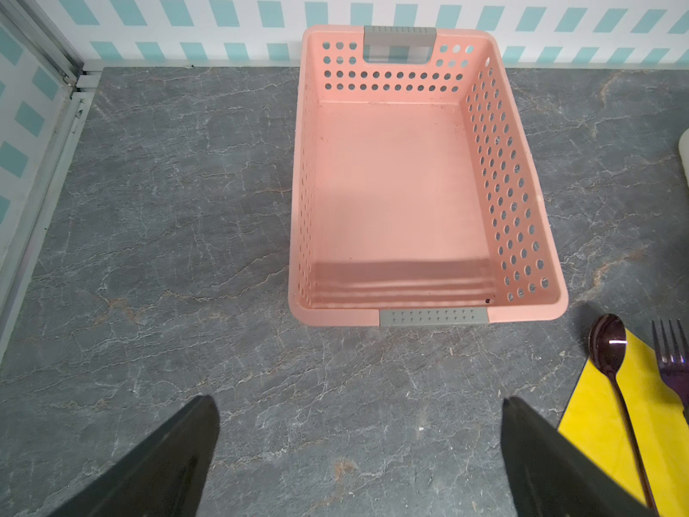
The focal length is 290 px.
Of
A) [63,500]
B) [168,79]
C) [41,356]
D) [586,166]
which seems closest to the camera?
[63,500]

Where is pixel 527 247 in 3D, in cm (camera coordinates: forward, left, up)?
(24.9, -16.3, 0.9)

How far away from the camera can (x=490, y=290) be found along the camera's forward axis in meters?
0.296

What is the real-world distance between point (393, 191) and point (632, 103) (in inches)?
15.17

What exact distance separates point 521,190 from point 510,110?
79 millimetres

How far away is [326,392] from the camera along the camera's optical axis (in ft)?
0.879

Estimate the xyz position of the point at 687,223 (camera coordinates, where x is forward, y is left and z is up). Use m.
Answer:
(0.327, -0.413, 0.039)

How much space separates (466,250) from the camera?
31.0cm

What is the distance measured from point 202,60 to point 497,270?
489 millimetres

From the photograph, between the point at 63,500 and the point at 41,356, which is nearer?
the point at 63,500

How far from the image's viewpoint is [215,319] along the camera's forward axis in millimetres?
289

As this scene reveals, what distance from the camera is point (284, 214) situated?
0.326 meters

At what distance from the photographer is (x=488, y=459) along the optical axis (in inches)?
9.85

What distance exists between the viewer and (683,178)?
34.8 centimetres

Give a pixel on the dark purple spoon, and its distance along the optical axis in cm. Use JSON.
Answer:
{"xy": [608, 350], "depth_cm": 26.4}

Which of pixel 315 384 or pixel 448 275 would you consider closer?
pixel 315 384

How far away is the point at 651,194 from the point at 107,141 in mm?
670

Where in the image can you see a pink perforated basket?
[429,315]

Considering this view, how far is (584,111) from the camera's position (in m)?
0.382
